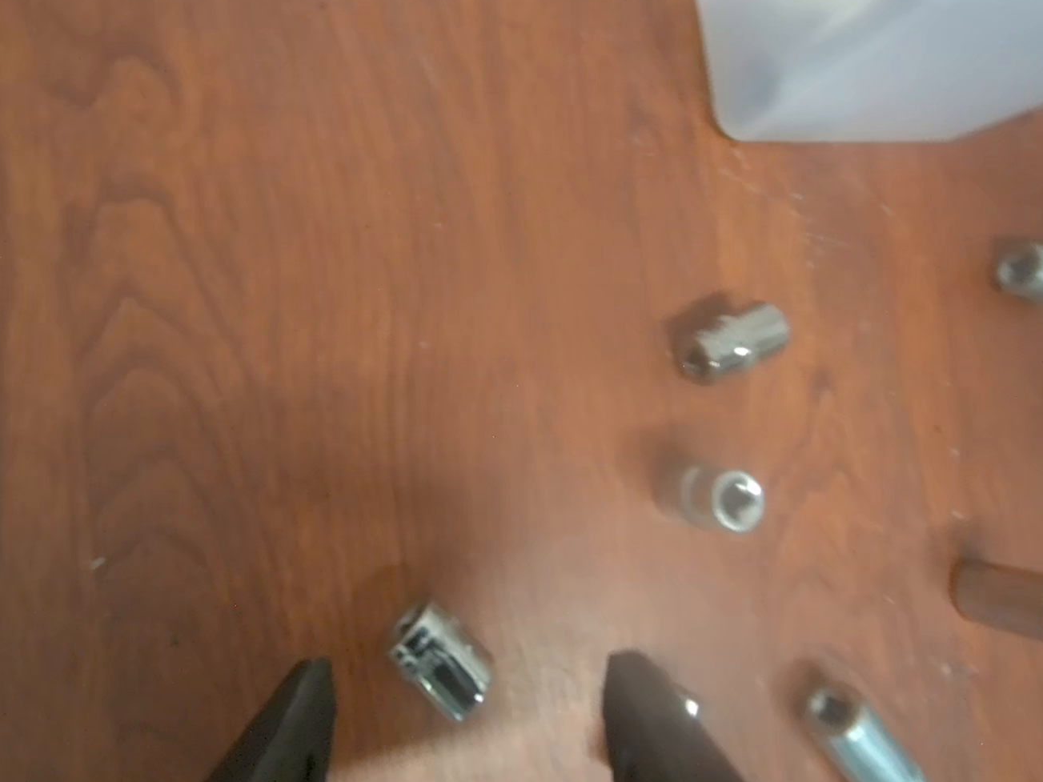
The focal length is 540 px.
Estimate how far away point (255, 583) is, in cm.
12.3
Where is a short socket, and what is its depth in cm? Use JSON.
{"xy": [739, 339], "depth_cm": 14.5}
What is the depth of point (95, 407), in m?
0.120
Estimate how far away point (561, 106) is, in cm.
15.5
